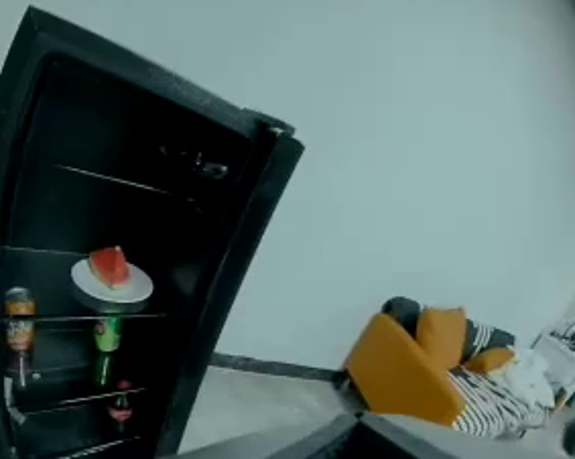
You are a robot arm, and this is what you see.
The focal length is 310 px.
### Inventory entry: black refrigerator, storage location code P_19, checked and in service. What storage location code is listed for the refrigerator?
P_19

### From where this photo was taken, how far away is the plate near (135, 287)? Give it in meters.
0.58 m

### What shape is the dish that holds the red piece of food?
The dish is round.

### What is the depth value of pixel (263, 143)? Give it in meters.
0.49 m

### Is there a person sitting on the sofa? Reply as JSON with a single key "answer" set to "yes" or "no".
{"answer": "no"}

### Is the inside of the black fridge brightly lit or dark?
The inside of the fridge is dark.

